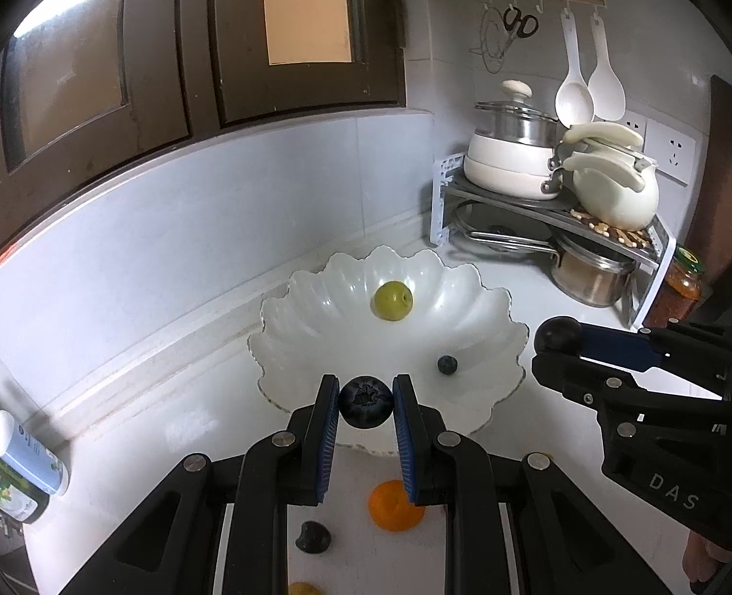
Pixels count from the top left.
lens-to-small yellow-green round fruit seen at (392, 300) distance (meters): 0.36
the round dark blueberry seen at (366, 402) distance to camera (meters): 0.11
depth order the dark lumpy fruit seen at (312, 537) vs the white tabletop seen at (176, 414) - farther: white tabletop
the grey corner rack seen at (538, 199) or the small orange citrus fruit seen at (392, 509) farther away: grey corner rack
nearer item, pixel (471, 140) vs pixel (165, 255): pixel (165, 255)
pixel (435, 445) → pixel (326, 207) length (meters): 0.39
